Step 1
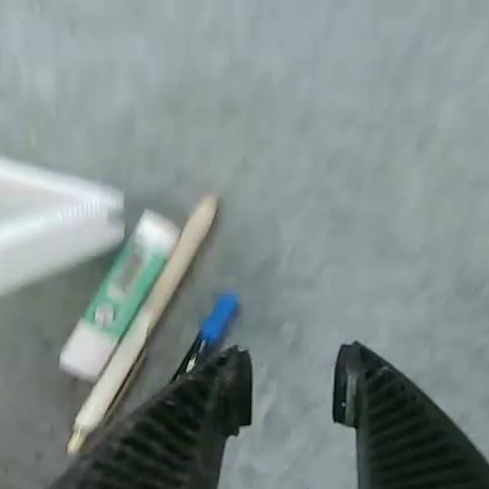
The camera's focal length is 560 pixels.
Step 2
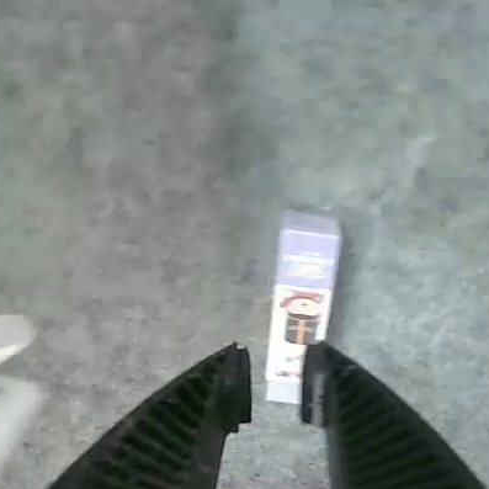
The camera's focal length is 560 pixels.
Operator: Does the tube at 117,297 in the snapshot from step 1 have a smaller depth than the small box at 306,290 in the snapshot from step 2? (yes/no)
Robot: No
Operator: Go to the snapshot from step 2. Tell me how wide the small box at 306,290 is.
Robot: 1.7 cm
